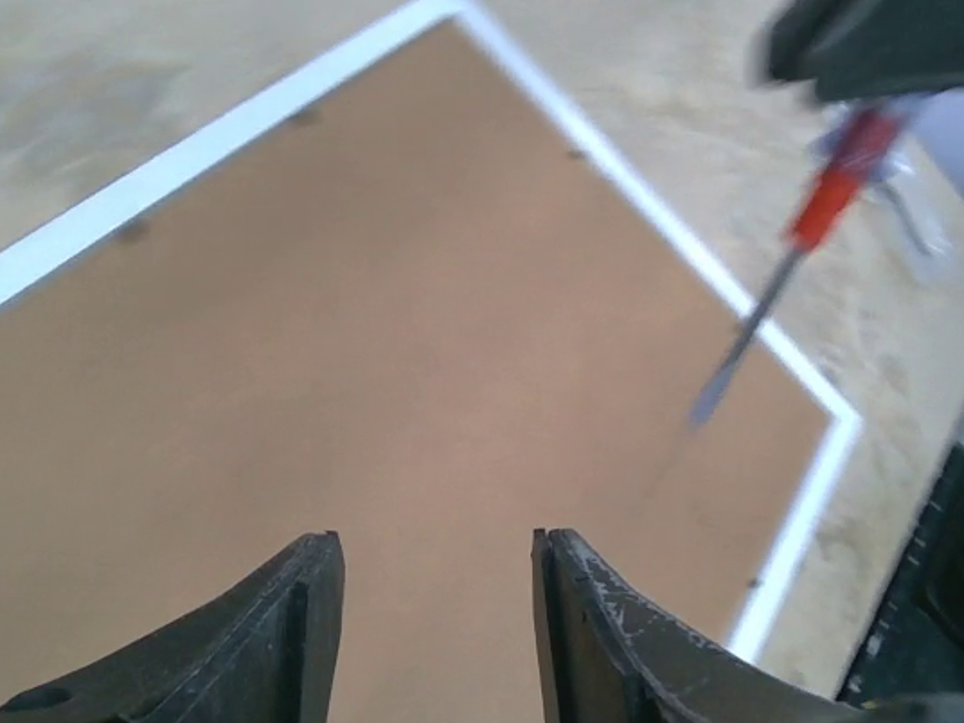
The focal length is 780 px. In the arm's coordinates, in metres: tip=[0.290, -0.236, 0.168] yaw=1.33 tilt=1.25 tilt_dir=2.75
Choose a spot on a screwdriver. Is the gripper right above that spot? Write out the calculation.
Screwdriver: pixel (874, 126)
Going straight down, the gripper lands at: (279, 632)
Gap right in the image ~ 0.098 m
Gap up in the image ~ 0.108 m
Image right, in the arm's axes = (cos(yaw), sin(yaw)) = (cos(1.33), sin(1.33)) = (0.238, 0.971)
Image up, in the arm's axes = (-sin(yaw), cos(yaw)) = (-0.971, 0.238)
Move = gap right * image right + gap up * image up = 0.098 * (0.238, 0.971) + 0.108 * (-0.971, 0.238) = (-0.082, 0.121) m
Target = tip + move = (0.290, -0.236) + (-0.082, 0.121) = (0.208, -0.115) m
Distance to move = sqrt((-0.082)**2 + 0.121**2) = 0.146 m
Lined up (within 0.02 m)? 0.146 >= 0.02, so no
